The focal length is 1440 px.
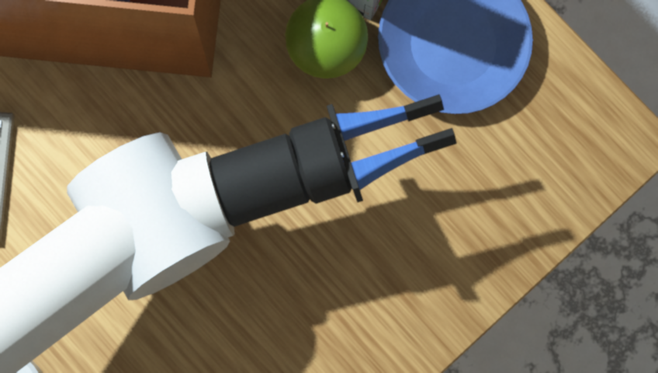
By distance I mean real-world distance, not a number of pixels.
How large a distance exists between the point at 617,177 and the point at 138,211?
0.493m

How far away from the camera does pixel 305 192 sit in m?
1.306

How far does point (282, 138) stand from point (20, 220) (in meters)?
0.307

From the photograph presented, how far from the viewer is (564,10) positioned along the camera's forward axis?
2382mm

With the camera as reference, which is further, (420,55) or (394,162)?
(420,55)

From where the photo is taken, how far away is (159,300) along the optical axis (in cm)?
143.1

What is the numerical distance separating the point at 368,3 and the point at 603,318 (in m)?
1.030

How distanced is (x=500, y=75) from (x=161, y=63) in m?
0.342

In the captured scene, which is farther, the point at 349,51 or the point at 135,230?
the point at 349,51

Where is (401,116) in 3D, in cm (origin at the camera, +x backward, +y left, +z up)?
(-133.3, -6.7, 6.5)

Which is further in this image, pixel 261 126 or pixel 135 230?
pixel 261 126

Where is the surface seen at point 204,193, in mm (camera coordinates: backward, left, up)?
(-1290, 111, -6)

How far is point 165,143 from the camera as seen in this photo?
4.327 feet

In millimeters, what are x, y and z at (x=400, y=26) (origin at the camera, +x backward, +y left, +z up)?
(-1470, -73, 162)

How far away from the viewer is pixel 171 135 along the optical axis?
145.9 cm

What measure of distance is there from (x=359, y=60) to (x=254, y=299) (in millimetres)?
259

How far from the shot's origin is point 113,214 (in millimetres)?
1281

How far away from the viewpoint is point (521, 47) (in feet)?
4.783

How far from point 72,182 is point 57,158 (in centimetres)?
15.6

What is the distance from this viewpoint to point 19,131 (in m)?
1.459

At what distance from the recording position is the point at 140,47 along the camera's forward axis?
1382 millimetres
